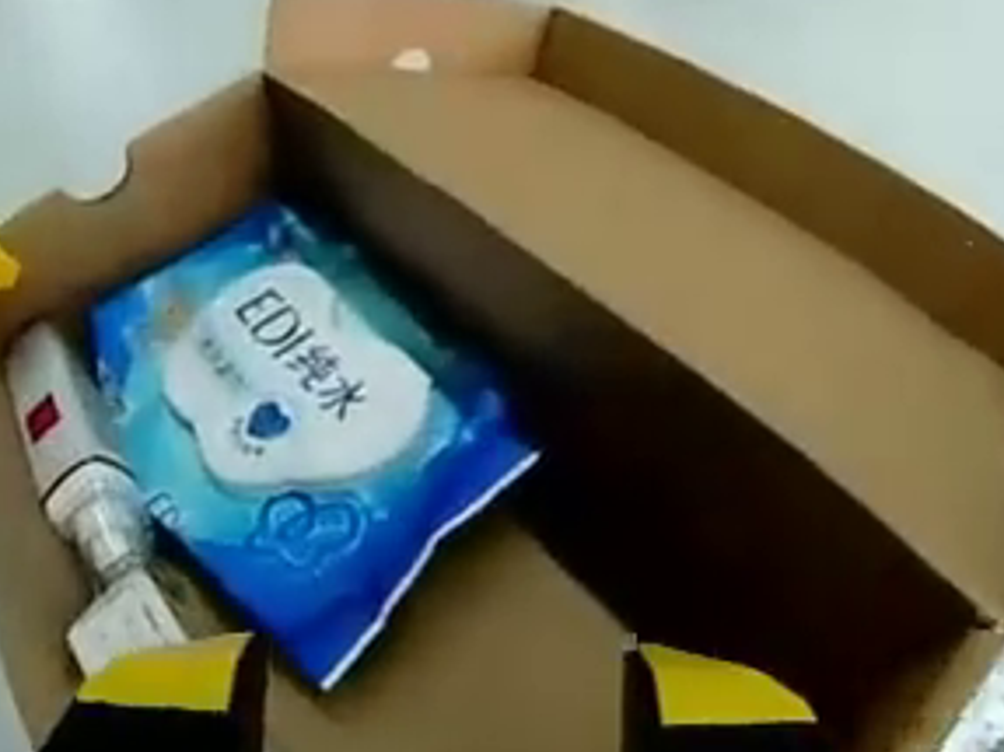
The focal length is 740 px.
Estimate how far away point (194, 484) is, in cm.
22.1
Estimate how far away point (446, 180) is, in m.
0.208
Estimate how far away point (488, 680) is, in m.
0.188
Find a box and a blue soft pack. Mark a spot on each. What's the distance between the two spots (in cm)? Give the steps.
Box: at (844, 442), depth: about 13.5 cm
Blue soft pack: at (309, 435), depth: about 21.9 cm
Offset across the image: about 12.3 cm
Depth offset = 21.9 - 13.5 = 8.4 cm
Distance = sqrt(offset across the image^2 + depth offset^2) = sqrt(12.3^2 + 8.4^2) = 14.9 cm
